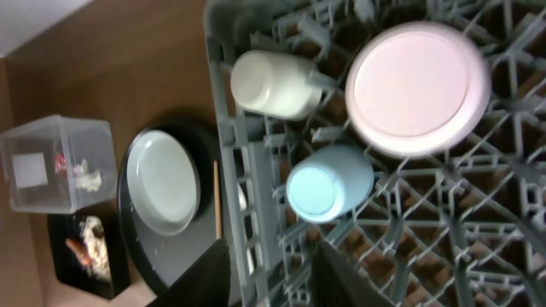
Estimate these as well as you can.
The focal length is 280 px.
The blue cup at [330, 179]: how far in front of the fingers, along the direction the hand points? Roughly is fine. 14 cm from the fingertips.
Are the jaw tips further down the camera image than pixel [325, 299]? No.
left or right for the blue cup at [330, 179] I'd say right.
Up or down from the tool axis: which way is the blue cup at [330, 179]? Go down.
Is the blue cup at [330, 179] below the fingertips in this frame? No.
